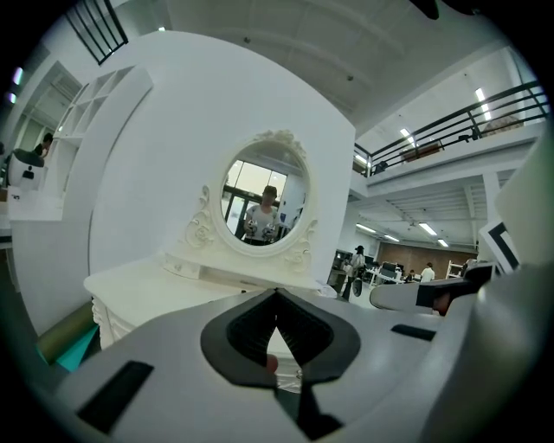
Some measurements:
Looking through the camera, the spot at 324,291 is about 23.6 inches away.
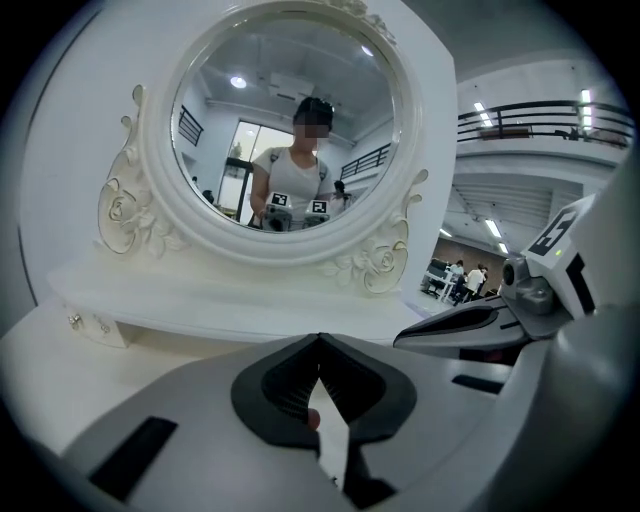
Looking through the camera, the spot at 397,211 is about 11.3 inches away.
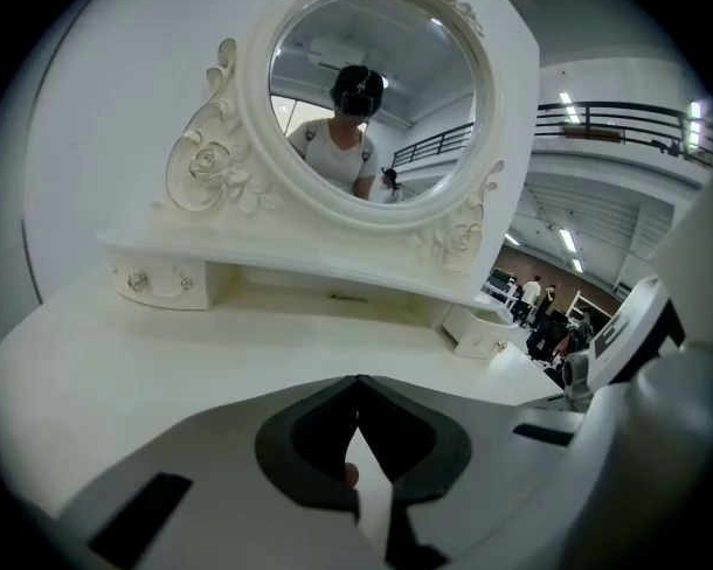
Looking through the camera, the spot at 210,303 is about 7.7 inches away.
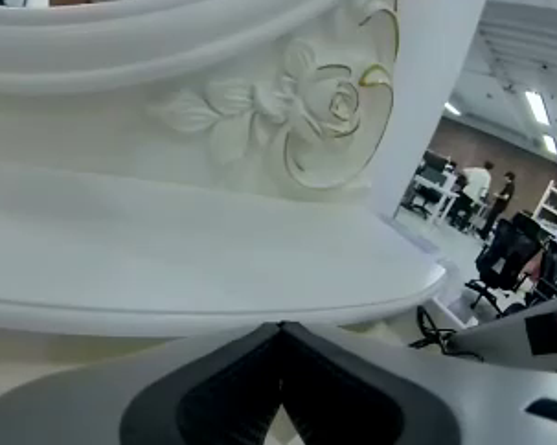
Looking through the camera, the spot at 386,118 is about 10.0 inches away.
